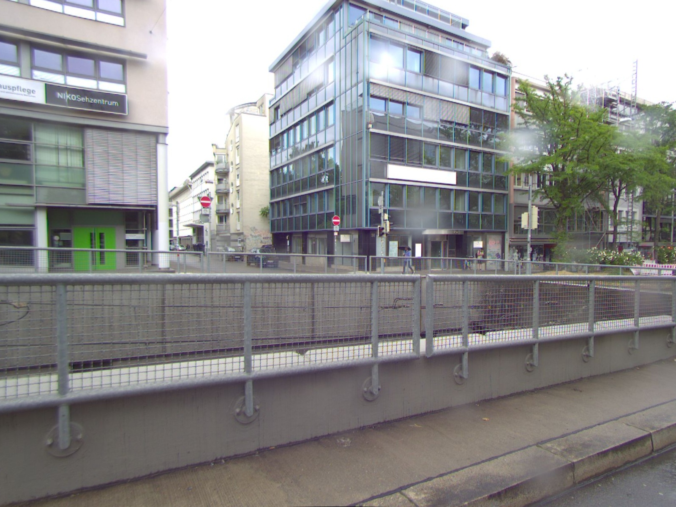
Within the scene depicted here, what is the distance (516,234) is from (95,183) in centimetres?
3135

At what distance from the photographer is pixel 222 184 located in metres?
58.3

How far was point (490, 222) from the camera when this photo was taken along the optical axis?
33803 mm

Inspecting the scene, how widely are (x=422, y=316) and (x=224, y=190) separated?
5096 cm

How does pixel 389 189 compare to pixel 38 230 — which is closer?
pixel 38 230

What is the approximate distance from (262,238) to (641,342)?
5109cm

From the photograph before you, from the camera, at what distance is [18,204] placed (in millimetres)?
18381

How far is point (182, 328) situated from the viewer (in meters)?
10.1

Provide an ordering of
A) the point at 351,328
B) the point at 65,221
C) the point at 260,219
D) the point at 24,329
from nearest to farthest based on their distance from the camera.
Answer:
the point at 24,329
the point at 351,328
the point at 65,221
the point at 260,219

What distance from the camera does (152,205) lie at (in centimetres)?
2440

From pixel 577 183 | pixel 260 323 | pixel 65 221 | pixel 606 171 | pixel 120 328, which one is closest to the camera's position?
pixel 120 328

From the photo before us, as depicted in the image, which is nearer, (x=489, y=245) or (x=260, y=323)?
(x=260, y=323)

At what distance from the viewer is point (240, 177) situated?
52.9 meters

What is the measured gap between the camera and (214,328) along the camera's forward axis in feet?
34.5

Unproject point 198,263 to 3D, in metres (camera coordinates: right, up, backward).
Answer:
(-3.48, -0.25, -10.43)

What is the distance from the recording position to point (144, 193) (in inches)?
814

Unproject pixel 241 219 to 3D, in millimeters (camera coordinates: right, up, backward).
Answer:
(-12280, 4085, -53089)

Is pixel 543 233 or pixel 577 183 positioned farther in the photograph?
pixel 543 233

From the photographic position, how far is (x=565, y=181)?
30825mm

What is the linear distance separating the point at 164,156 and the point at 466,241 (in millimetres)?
24810

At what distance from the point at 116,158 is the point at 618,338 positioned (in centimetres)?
2129

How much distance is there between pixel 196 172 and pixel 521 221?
73.2m

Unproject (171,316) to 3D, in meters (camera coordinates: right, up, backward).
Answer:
(-3.99, -1.45, -10.00)
